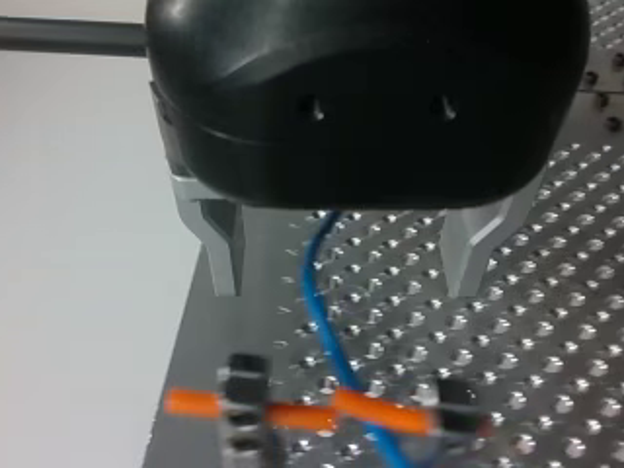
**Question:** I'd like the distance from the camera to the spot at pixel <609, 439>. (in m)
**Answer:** Approximately 0.244 m.

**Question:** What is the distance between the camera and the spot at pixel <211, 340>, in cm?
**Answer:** 27.6 cm, roughly.

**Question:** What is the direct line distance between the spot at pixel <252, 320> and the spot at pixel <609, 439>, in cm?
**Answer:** I get 16.2 cm.

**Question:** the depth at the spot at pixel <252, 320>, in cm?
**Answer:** Depth: 28.4 cm.

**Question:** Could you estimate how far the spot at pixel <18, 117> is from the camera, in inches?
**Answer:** Somewhere near 15.8 in.

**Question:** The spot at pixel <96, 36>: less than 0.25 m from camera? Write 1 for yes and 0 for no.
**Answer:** 0

